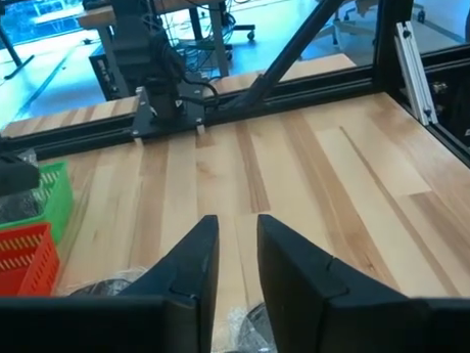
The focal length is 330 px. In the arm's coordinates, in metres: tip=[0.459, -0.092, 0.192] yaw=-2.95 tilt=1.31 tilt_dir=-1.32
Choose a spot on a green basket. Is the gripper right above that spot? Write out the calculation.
Green basket: pixel (53, 193)
Where the gripper would land: below the image
Offset right in the image ≈ -0.237 m
Offset up in the image ≈ 0.235 m
Image right, in the arm's axes = (cos(yaw), sin(yaw)) = (cos(-2.95), sin(-2.95)) = (-0.982, -0.190)
Image up, in the arm's axes = (-sin(yaw), cos(yaw)) = (0.190, -0.982)
Move = offset right × image right + offset up × image up = -0.237 × (-0.982, -0.190) + 0.235 × (0.190, -0.982) = (0.277, -0.186) m
New position = tip + move = (0.459, -0.092) + (0.277, -0.186) = (0.736, -0.278) m
Length of the move = √(0.277² + (-0.186)²) = 0.334 m
Lined up (within 0.02 m)? 0.334 ≥ 0.02, so no
